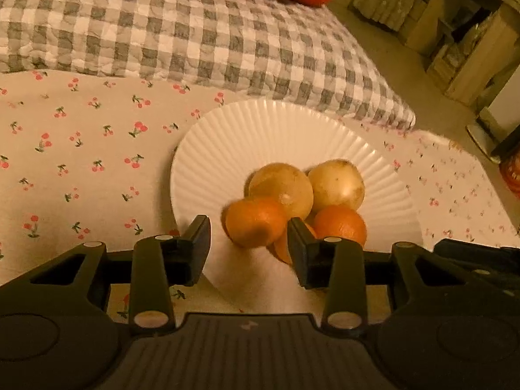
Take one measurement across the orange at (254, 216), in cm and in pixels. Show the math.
Real size ≈ 3.3 cm
Edges: (253, 197), (256, 247)
Size in the image = √((256 - 253)² + (247 - 197)²) = 50 px
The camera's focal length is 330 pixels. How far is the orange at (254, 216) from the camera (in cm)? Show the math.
Distance from the camera = focal length · real size / size in the image = 330 · 3.3 / 50 = 21.8 cm
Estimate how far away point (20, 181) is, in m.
0.21
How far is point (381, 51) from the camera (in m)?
1.84
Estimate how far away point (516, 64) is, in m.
1.52
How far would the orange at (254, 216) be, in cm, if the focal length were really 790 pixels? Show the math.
Distance from the camera = focal length · real size / size in the image = 790 · 3.3 / 50 = 52.1 cm
